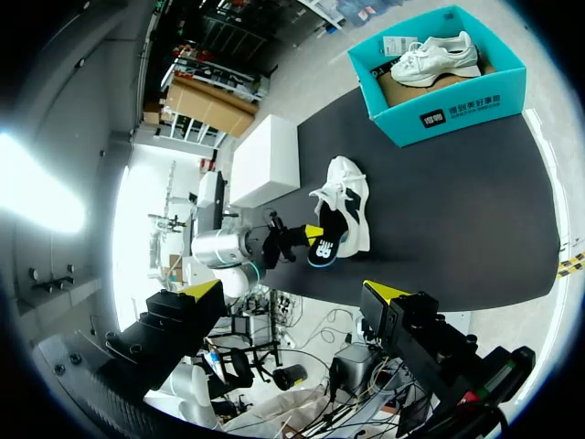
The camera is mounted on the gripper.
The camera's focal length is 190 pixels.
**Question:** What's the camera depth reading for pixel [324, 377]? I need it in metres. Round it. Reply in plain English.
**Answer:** Pixel [324, 377] appears at a camera distance of 1.3 m.

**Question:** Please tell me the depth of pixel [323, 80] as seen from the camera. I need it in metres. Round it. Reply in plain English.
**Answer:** Pixel [323, 80] lies at roughly 1.9 m from the camera.

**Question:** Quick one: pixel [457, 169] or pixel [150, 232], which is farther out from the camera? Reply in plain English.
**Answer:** Looking at pixel [150, 232] and pixel [457, 169], the one further back is pixel [150, 232].

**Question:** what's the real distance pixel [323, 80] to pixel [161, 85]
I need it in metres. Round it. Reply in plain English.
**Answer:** Pixel [161, 85] lies at a distance from pixel [323, 80] of about 4.1 m.

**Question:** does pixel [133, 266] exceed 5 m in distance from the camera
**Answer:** no

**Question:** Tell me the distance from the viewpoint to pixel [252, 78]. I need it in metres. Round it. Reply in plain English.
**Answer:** Pixel [252, 78] appears at a camera distance of 3.0 m.

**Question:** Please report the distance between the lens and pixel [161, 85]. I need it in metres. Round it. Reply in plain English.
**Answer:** From the look of it, pixel [161, 85] is 3.1 m from the camera.

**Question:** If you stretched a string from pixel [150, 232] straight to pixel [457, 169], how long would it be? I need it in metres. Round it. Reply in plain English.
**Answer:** Taking depth into account, pixel [150, 232] and pixel [457, 169] are 2.0 m apart.

